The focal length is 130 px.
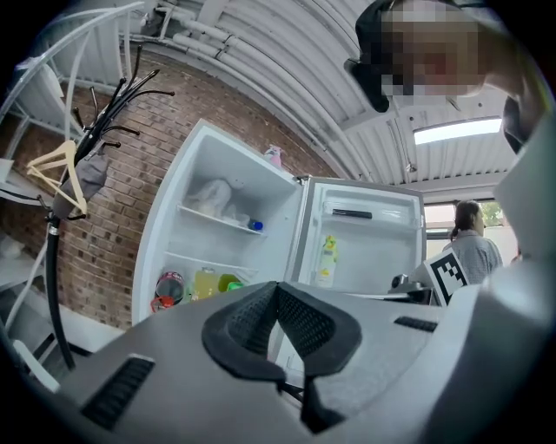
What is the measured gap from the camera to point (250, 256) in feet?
2.306

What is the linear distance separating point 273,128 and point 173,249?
1409 millimetres

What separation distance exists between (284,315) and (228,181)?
62.8cm

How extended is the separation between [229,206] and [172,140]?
2.265 feet

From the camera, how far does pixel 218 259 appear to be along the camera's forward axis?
29.21 inches

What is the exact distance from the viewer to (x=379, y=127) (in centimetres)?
133.5

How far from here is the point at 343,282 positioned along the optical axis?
1.242 feet

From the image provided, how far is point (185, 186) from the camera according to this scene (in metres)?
0.450

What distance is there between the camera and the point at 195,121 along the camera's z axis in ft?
2.514

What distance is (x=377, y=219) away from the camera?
366mm

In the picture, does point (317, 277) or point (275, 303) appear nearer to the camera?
point (275, 303)

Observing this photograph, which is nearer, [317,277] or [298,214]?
[317,277]

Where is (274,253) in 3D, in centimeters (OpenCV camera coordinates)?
(-1.5, 14.7, 56.2)

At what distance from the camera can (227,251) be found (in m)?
0.780

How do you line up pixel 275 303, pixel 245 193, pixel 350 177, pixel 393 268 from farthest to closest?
1. pixel 350 177
2. pixel 245 193
3. pixel 393 268
4. pixel 275 303

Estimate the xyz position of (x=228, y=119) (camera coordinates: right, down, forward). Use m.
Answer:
(-0.430, -0.883, 0.938)

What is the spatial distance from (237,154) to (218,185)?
0.663ft
